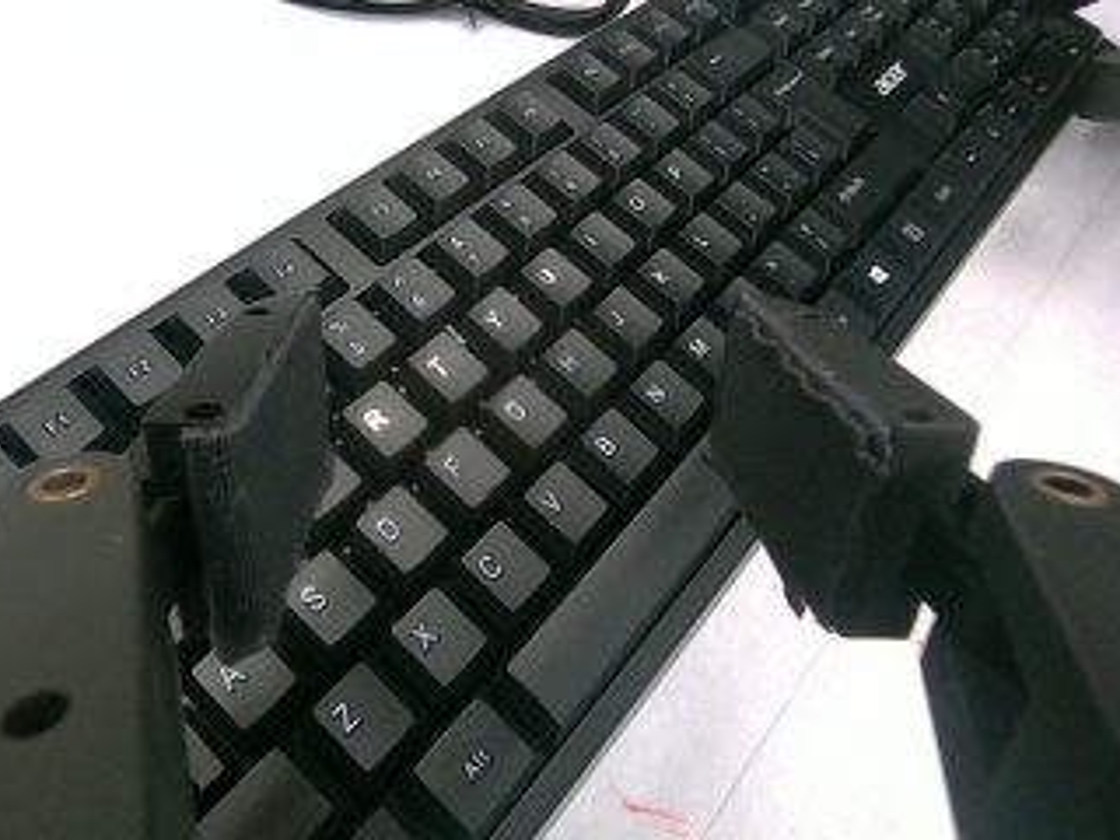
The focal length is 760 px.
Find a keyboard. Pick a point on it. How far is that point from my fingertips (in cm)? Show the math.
Where the fingertips would meet: at (506, 387), depth ~ 10.8 cm
Keyboard: at (778, 145), depth ~ 22.2 cm
Forward = object depth - fingertip depth = 22.2 - 10.8 = 11.4 cm
Right of the fingertips ~ 8.5 cm
Down from the fingertips ~ -7.6 cm
Distance = sqrt(forward**2 + right**2 + down**2) = sqrt(11.4**2 + 8.5**2 + (-7.6)**2) = 16.1 cm
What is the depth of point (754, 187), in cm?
21.3
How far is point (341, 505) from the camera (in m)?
0.146
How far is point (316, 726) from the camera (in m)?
0.128
